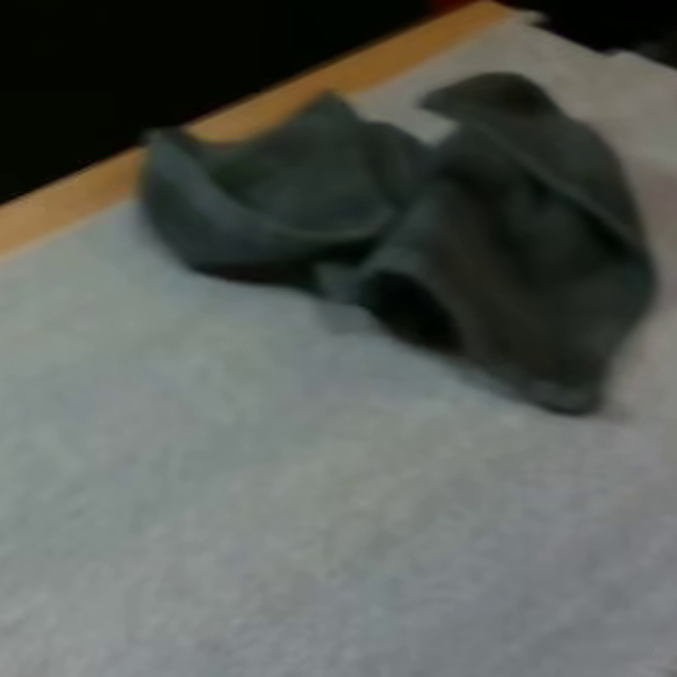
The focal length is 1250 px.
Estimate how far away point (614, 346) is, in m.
0.60
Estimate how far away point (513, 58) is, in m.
0.81
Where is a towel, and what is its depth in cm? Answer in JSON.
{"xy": [433, 219], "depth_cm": 61.2}
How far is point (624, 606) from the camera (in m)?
0.50
